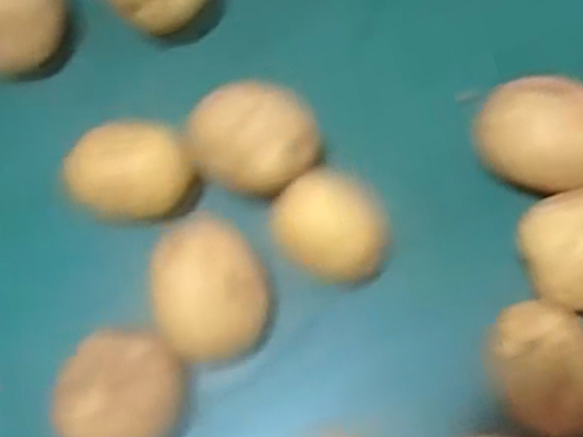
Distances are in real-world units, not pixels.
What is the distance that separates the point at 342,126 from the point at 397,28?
57 mm

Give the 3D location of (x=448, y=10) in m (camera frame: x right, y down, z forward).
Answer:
(0.079, -0.105, 0.471)

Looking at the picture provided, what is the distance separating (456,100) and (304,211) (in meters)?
0.11

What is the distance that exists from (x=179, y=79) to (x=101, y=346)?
149 millimetres

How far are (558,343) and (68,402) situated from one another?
196 mm

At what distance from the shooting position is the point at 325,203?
39.6 centimetres

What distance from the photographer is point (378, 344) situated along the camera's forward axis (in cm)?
44.5

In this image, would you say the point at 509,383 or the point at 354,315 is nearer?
the point at 509,383

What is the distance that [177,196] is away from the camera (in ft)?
1.39

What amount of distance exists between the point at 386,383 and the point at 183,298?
0.11 m

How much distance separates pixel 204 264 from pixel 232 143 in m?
0.05

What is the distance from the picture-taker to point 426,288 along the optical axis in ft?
1.47

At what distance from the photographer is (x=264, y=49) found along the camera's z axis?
0.47 meters

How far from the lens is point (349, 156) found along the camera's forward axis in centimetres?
46.3

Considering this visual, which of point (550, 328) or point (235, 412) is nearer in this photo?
point (550, 328)

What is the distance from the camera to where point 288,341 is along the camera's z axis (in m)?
0.44

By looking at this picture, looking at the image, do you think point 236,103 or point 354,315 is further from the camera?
point 354,315

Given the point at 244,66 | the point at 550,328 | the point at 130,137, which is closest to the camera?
the point at 550,328

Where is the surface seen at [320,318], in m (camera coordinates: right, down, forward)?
(0.014, 0.047, 0.447)

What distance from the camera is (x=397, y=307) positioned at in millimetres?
449

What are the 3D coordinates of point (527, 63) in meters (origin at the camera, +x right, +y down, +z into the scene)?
(0.115, -0.076, 0.460)

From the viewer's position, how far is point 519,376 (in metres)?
0.38

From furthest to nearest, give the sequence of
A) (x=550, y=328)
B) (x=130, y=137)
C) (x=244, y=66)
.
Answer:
(x=244, y=66) > (x=130, y=137) > (x=550, y=328)
